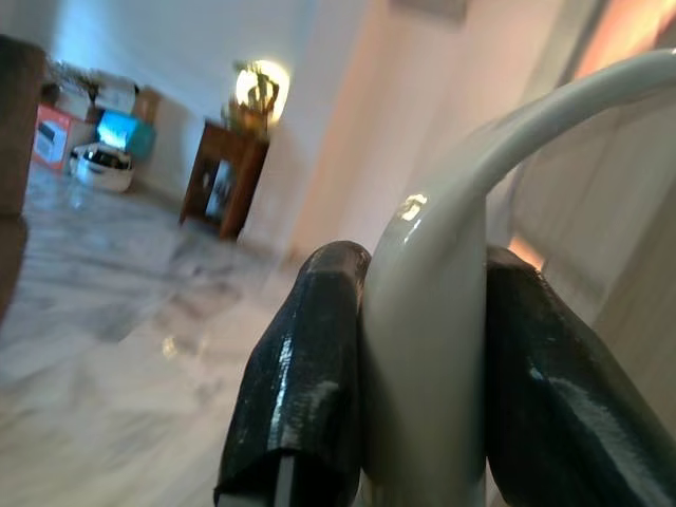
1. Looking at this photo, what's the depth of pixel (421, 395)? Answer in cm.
6.4 centimetres
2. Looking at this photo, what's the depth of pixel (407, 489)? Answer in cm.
6.7 centimetres
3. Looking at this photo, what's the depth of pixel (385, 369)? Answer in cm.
6.4 centimetres
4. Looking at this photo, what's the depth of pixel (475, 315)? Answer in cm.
6.5 centimetres
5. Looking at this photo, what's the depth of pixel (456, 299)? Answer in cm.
6.3 centimetres
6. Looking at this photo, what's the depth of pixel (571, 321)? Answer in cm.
6.5 centimetres
